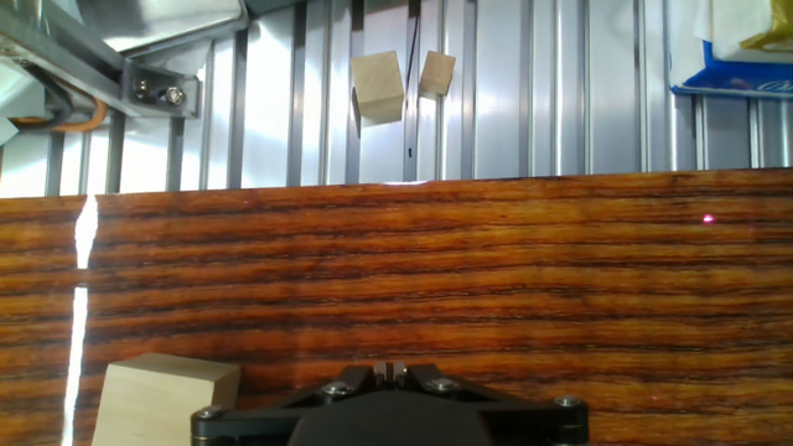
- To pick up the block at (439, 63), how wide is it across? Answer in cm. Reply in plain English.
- Width-wise, the block at (439, 63) comes in at 2.0 cm.
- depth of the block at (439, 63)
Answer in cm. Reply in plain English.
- The photo places the block at (439, 63) at a depth of 37.3 cm.
